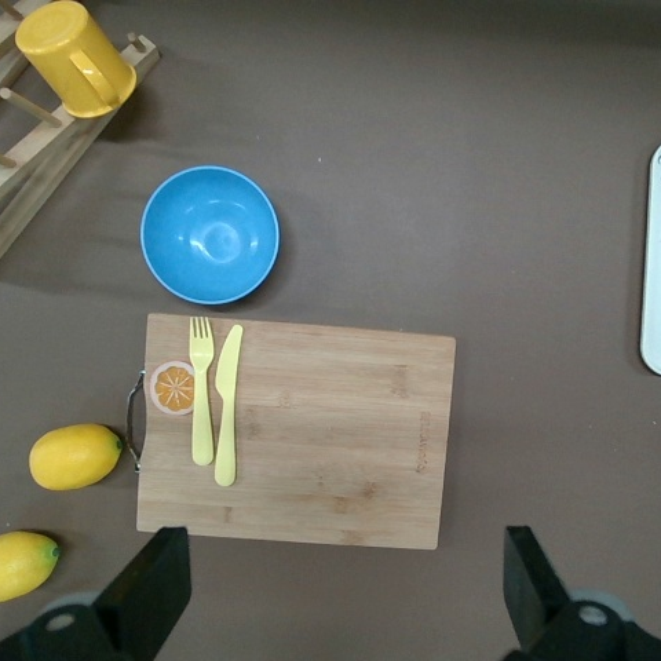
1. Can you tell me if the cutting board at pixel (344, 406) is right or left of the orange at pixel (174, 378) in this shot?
right
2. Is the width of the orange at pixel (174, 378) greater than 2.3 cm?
Yes
